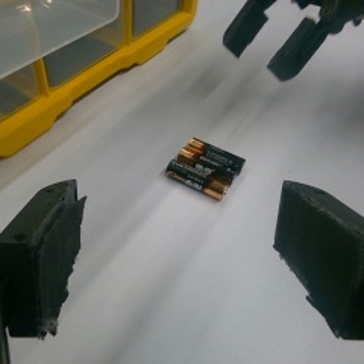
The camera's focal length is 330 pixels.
Q: Could you tell me the width of the batteries at pixel column 206, row 169? (in centimetres)
A: 4.9 cm
Q: the depth at the batteries at pixel column 206, row 169? (in centimetres)
A: 26.6 cm
